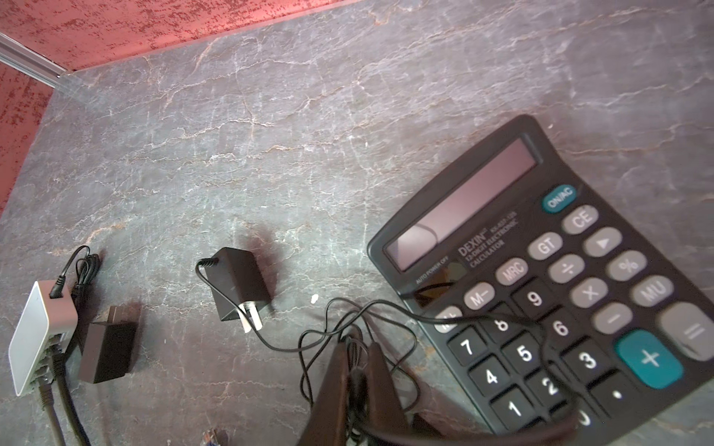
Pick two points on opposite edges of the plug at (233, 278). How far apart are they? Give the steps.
True span ≈ 5.6 cm
Edge pixels: (222, 247), (248, 316)
Span in the image = √((248 − 222)² + (316 − 247)²) = 74 px
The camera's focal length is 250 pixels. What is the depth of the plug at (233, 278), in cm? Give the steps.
Depth = focal length × true span / span in the image = 250 × 5.6 / 74 = 18.9 cm
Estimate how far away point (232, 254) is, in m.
0.208
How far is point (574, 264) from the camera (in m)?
0.131
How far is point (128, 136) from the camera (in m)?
0.362
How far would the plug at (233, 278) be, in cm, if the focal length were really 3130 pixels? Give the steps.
Depth = focal length × true span / span in the image = 3130 × 5.6 / 74 = 236.9 cm
